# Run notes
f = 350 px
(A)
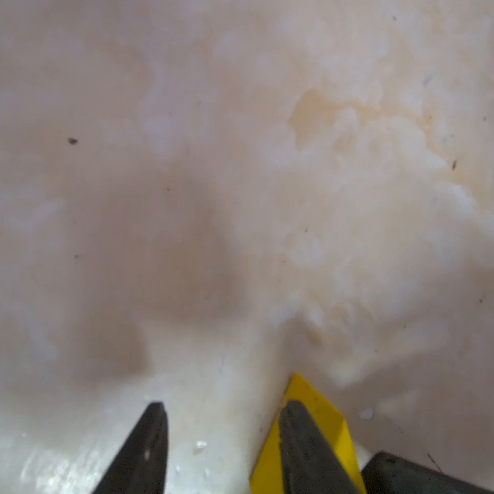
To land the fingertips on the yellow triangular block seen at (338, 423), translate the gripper 3 cm to the right, 1 cm down and 1 cm forward.
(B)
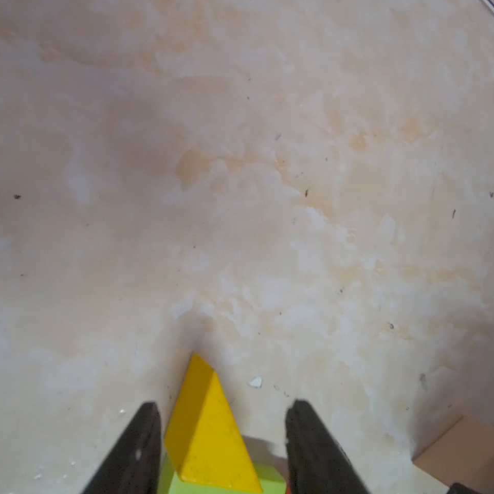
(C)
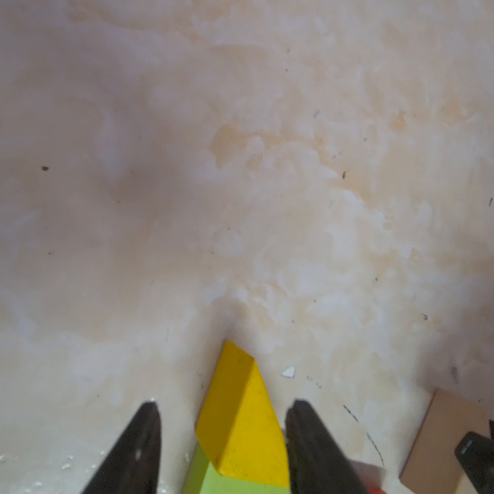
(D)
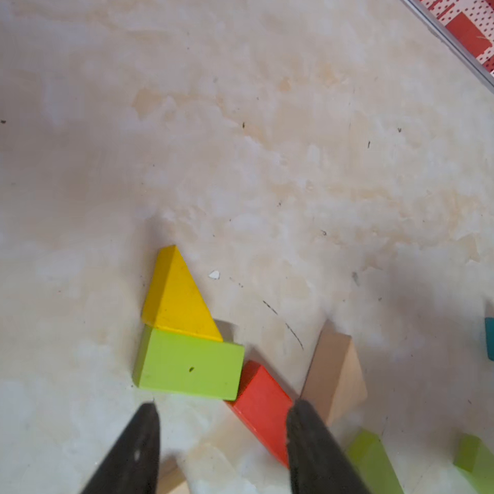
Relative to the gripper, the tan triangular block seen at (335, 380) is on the right.
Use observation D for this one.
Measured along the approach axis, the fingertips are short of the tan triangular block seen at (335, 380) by 10 cm.
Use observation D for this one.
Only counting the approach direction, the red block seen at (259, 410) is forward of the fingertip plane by 8 cm.
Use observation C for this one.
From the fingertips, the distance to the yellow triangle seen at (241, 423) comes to 4 cm.
